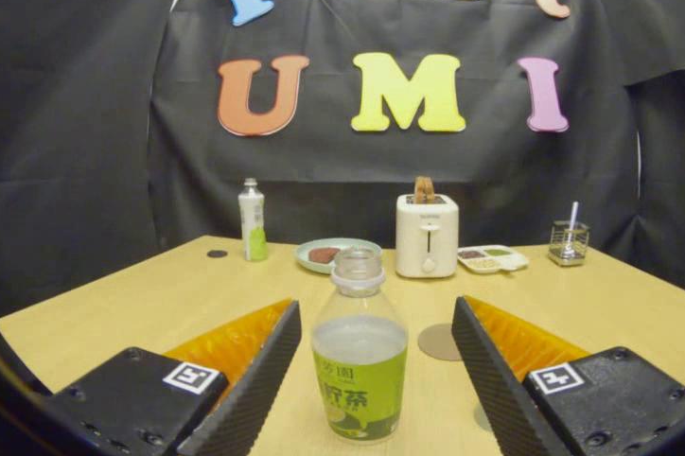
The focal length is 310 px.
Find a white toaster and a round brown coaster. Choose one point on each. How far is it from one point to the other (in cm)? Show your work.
White toaster: at (426, 220), depth ≈ 56.9 cm
Round brown coaster: at (434, 341), depth ≈ 33.3 cm
Offset across the image ≈ 14.8 cm
Depth offset = 56.9 - 33.3 = 23.6 cm
Distance = sqrt(offset across the image^2 + depth offset^2) = sqrt(14.8^2 + 23.6^2) = 27.9 cm
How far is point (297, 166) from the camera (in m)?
0.85
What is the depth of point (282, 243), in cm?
84.3
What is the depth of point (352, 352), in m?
0.13
